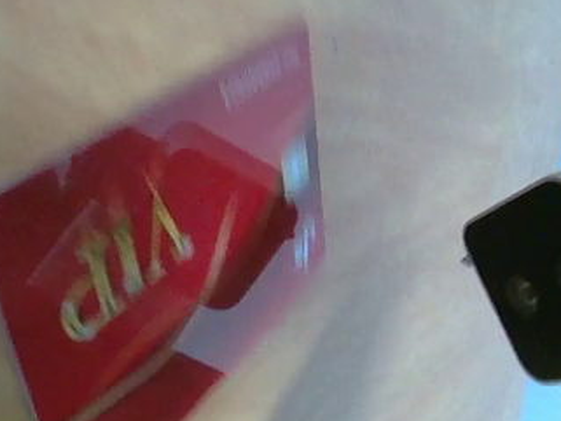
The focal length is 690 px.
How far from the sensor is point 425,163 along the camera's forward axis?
0.225 m

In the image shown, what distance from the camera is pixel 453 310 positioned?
0.285 m

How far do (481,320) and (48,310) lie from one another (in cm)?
28.6

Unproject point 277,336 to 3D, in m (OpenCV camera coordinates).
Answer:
(-0.001, 0.027, 0.145)

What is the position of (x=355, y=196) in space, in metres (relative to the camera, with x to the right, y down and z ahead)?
(0.018, -0.003, 0.175)

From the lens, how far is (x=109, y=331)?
0.316 ft

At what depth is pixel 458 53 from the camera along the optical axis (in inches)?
9.47

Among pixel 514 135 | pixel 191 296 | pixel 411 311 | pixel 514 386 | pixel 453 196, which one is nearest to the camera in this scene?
pixel 191 296

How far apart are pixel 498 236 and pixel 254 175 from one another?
65 millimetres

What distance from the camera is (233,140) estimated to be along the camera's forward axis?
0.121 m

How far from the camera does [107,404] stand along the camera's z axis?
0.098 metres

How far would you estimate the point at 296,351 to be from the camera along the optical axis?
155 millimetres

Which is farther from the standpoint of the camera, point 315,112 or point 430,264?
point 430,264

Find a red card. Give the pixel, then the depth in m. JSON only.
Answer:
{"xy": [149, 273], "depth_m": 0.104}

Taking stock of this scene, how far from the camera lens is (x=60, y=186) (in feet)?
0.279

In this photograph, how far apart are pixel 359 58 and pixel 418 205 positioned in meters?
0.071

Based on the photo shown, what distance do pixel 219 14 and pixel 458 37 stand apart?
0.144 m

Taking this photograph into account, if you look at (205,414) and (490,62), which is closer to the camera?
(205,414)
